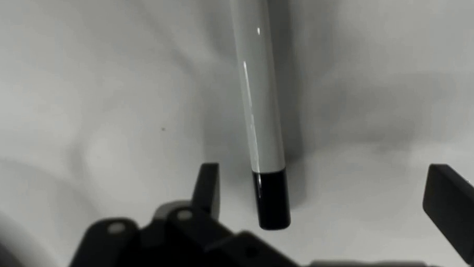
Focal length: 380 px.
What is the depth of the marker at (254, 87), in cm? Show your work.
Real size ≈ 1.7 cm
Opposite edges: (241, 89), (276, 86)
Size in the image = √((276 - 241)² + (89 - 86)²) = 35 px
Distance = focal length · real size / size in the image = 380 · 1.7 / 35 = 18.5 cm
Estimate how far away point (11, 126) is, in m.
0.21
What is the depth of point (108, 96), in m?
0.20
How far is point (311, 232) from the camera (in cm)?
22.5
